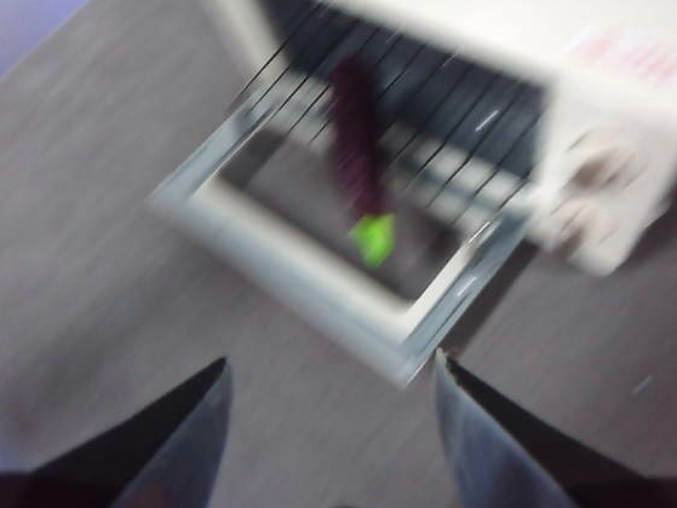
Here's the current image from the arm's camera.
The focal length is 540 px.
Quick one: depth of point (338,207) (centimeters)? It's 50cm away.
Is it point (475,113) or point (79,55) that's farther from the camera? Point (79,55) is further.
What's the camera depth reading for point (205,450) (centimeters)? Looks like 11cm.
